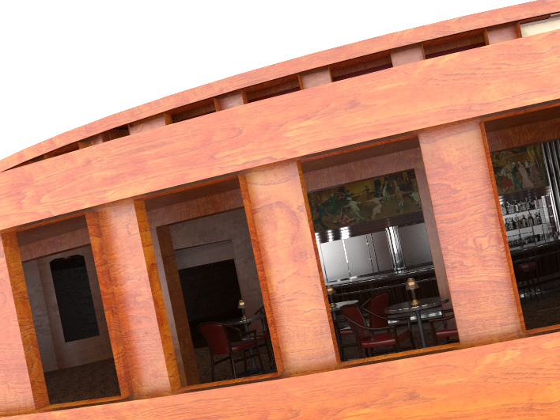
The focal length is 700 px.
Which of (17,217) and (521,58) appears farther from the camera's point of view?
(17,217)

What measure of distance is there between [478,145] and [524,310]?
8.62 metres

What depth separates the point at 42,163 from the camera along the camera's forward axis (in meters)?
5.39

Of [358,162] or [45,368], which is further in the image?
[45,368]

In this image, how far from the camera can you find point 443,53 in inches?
311

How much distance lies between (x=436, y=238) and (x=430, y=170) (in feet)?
8.26

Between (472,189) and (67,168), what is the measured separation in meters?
2.95

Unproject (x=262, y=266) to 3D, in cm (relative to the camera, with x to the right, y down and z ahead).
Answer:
(-12, 40, 503)

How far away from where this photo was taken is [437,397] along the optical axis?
4.53m

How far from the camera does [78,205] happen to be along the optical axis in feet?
17.3

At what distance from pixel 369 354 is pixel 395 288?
5308 mm

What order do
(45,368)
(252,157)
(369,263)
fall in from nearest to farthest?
(252,157)
(45,368)
(369,263)

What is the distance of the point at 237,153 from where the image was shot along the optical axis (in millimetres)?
4874

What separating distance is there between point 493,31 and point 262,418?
4872 millimetres

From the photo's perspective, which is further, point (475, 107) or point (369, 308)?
point (369, 308)

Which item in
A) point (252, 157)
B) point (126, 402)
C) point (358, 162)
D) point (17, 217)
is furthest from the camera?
point (358, 162)

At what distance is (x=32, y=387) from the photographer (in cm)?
557

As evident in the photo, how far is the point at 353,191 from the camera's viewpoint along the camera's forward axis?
1672cm

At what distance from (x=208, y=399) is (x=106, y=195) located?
5.44 feet

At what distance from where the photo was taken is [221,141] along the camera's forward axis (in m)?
4.91

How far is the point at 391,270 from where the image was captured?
16372 mm

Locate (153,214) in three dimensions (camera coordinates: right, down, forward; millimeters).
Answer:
(-1471, 58, 8181)

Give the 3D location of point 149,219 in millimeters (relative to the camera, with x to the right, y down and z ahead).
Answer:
(-1523, 113, 8211)
